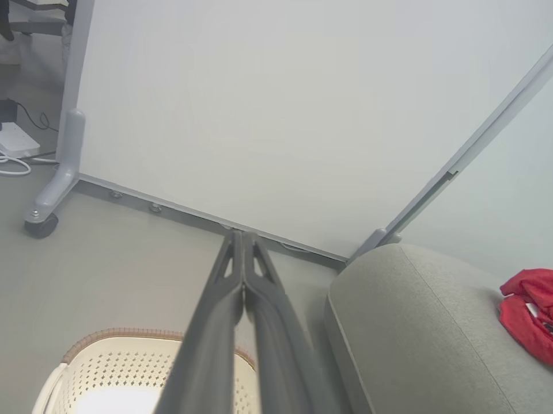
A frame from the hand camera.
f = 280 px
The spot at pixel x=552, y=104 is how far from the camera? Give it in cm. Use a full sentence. Relative to the camera, the spot at pixel x=552, y=104 sits at a depth of 78 centimetres.
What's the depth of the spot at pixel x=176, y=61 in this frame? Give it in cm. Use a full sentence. The z-distance from the camera to the spot at pixel x=176, y=61 is 54 centimetres.
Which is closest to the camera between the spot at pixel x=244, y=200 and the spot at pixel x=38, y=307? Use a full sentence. Between the spot at pixel x=38, y=307 and the spot at pixel x=244, y=200, the nearer to the camera turns out to be the spot at pixel x=38, y=307.
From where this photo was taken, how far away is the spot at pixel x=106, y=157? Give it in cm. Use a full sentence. The photo places the spot at pixel x=106, y=157 at a depth of 64 centimetres.
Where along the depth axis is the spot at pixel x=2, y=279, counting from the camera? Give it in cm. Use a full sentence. The spot at pixel x=2, y=279 appears at a camera distance of 45 centimetres.
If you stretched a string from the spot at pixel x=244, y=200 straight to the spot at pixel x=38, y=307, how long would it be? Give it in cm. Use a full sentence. The spot at pixel x=244, y=200 and the spot at pixel x=38, y=307 are 52 centimetres apart.
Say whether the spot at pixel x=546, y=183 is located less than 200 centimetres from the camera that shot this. Yes.
